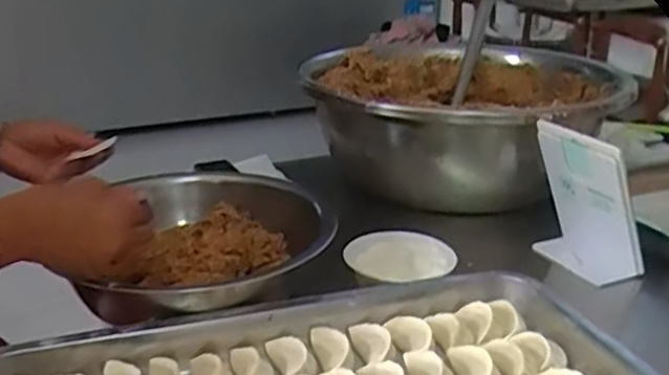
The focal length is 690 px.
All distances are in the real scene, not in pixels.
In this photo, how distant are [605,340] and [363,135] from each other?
0.42m

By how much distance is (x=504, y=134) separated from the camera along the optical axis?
861 millimetres

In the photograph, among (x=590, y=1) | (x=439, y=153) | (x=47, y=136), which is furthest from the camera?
(x=590, y=1)

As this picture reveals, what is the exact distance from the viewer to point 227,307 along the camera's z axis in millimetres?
602

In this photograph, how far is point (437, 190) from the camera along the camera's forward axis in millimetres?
925

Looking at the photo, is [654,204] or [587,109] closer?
[587,109]

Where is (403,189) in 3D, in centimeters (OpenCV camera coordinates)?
(9.2, 0.2, 93.0)

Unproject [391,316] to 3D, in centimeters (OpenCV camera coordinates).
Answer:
(5.3, 12.1, 64.6)

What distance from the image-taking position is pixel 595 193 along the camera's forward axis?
0.74 metres

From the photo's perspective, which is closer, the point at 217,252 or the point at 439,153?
the point at 217,252

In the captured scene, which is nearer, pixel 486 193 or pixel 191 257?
pixel 191 257

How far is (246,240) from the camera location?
27.51 inches

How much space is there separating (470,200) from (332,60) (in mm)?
339

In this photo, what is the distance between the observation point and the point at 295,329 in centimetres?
61.4

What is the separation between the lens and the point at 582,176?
0.75 m

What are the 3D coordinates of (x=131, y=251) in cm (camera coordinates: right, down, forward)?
(-21.2, 6.8, 72.5)

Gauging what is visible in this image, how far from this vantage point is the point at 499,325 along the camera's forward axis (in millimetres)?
632

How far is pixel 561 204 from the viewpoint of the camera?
82.3cm

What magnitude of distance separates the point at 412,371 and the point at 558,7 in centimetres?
203.8

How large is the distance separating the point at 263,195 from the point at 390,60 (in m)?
0.45

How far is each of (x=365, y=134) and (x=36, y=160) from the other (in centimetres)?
39.4

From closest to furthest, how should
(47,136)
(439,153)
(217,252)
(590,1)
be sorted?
(217,252) → (47,136) → (439,153) → (590,1)

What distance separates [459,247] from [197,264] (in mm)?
436
